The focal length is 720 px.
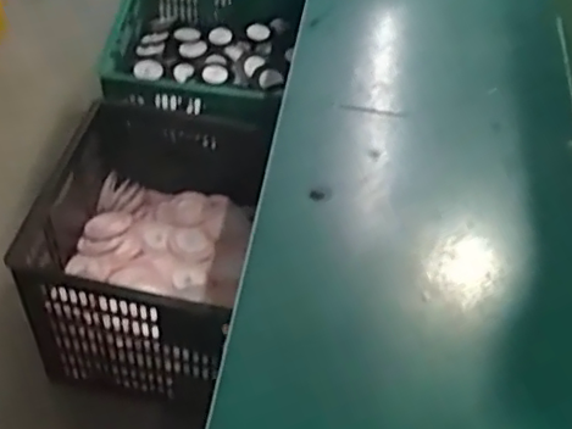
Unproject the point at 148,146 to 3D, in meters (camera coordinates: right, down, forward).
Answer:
(-0.317, -0.156, 1.651)

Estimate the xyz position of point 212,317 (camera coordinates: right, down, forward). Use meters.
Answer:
(-0.126, 0.177, 1.231)

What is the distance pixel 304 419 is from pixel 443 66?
63.2 centimetres

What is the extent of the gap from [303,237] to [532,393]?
34.5 centimetres

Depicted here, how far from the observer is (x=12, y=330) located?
2.019 meters

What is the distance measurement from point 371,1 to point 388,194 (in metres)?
0.505

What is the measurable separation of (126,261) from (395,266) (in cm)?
74.2

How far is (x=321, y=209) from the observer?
0.956 m

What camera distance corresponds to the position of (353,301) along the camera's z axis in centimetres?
92.8

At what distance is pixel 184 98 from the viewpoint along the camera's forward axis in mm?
1632

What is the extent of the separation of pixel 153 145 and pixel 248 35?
481 millimetres

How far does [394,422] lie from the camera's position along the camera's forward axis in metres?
0.911

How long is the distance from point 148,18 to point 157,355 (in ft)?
3.137

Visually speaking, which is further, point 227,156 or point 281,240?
point 227,156

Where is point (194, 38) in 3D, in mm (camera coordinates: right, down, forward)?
(-244, -470, 1912)

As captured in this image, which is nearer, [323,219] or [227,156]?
[323,219]

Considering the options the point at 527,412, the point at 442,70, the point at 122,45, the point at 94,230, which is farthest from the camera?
the point at 122,45

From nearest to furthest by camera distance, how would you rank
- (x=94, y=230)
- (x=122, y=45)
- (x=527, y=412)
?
(x=527, y=412), (x=94, y=230), (x=122, y=45)

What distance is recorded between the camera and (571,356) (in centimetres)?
87.8

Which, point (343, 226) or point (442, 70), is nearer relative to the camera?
point (343, 226)

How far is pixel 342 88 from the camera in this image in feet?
3.523

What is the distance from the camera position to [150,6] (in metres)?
1.877

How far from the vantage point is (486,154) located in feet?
3.533
